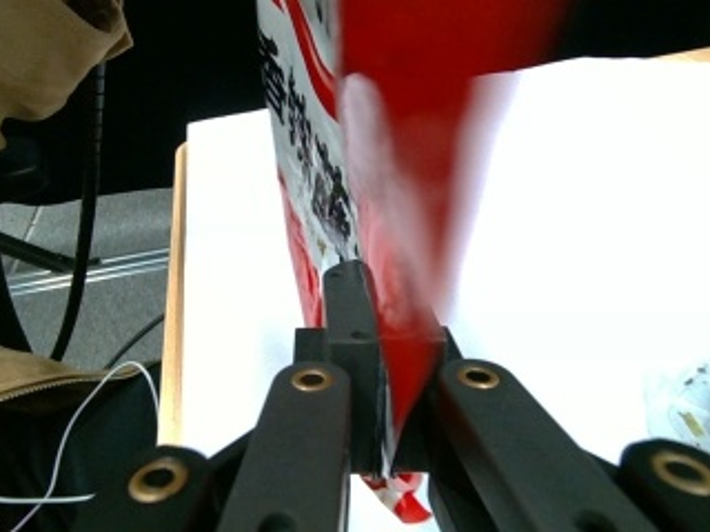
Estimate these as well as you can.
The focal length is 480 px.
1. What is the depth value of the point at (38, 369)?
301 mm
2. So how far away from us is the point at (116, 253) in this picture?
1366 mm
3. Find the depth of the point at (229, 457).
63 mm
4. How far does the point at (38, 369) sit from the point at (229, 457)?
308 mm
